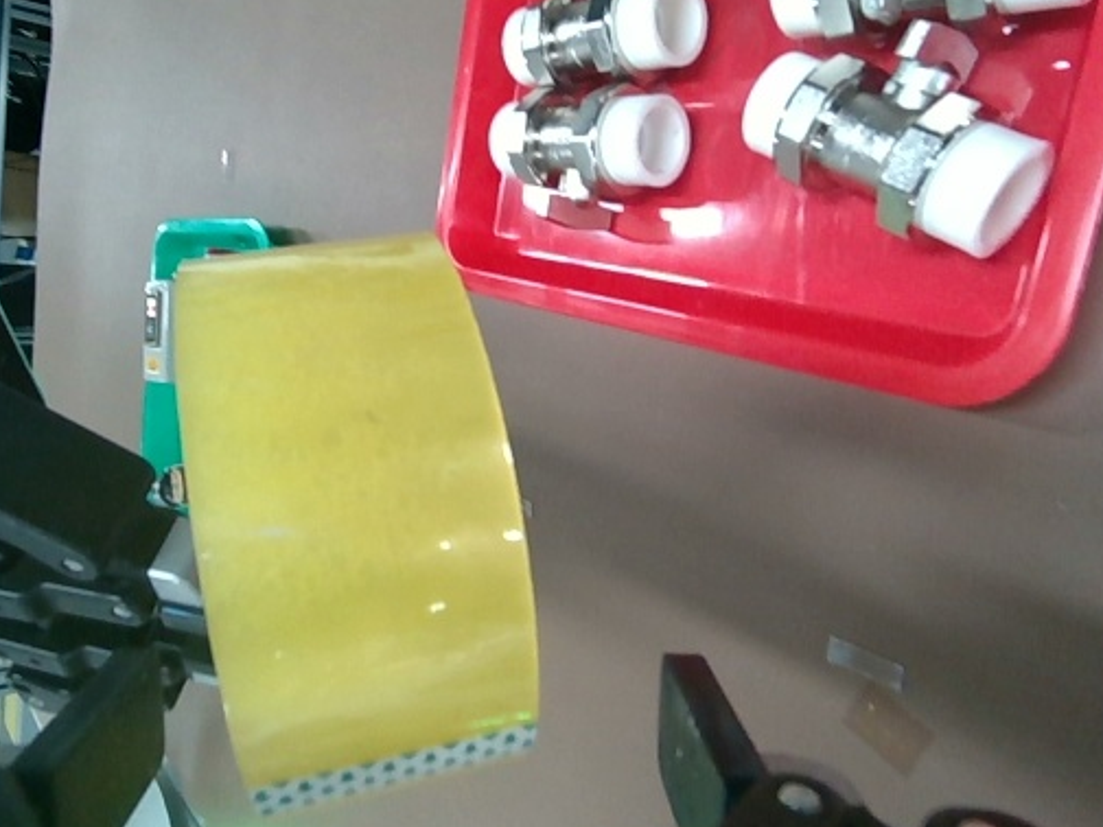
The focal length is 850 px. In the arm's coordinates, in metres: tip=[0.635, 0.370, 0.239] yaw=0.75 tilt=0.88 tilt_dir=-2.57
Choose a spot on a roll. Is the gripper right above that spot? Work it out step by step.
Roll: pixel (355, 537)
Going straight down, the gripper lands at: (474, 657)
Error right in the picture ≈ -0.011 m
Error up in the picture ≈ 0.025 m
Picture right, in the arm's axes = (cos(yaw), sin(yaw)) = (cos(0.75), sin(0.75)) = (0.732, 0.682)
Picture up, in the arm's axes = (-sin(yaw), cos(yaw)) = (-0.682, 0.732)
Move = error right × picture right + error up × picture up = -0.011 × (0.732, 0.682) + 0.025 × (-0.682, 0.732) = (-0.025, 0.011) m
Target = tip + move = (0.635, 0.370) + (-0.025, 0.011) = (0.610, 0.381) m
Length of the move = √((-0.025)² + 0.011²) = 0.027 m
Lined up (within 0.02 m)? 0.027 ≥ 0.02, so no
